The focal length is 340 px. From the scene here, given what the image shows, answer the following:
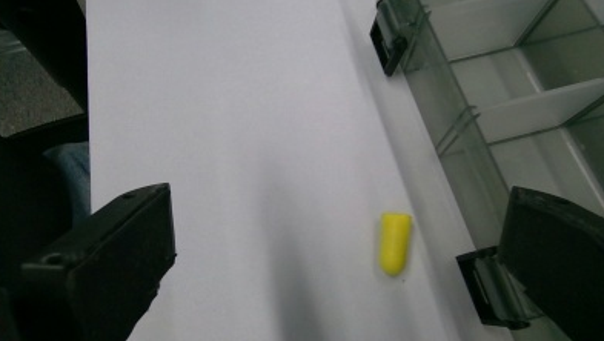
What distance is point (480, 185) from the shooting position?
11.9cm

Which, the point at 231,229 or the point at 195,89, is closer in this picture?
the point at 231,229

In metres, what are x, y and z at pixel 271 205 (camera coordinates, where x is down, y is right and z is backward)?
(0.016, -0.014, -0.155)

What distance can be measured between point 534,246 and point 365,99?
111mm

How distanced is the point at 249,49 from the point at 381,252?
12.7 cm

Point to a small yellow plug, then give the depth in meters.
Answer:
(395, 241), 0.136 meters

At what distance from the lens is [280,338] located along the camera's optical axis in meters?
0.14

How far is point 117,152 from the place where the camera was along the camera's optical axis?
16.9cm

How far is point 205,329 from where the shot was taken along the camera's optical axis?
0.457 feet

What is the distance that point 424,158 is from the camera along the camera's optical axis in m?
0.16

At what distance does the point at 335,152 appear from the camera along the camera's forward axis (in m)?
0.16

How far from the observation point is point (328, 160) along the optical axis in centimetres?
16.1

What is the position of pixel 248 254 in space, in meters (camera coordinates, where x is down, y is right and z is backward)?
(0.037, -0.024, -0.148)

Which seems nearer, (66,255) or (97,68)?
(66,255)

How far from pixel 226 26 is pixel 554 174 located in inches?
7.23

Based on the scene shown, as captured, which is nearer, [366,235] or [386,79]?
[366,235]

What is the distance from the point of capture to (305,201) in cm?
15.5

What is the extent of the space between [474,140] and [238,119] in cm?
10.8
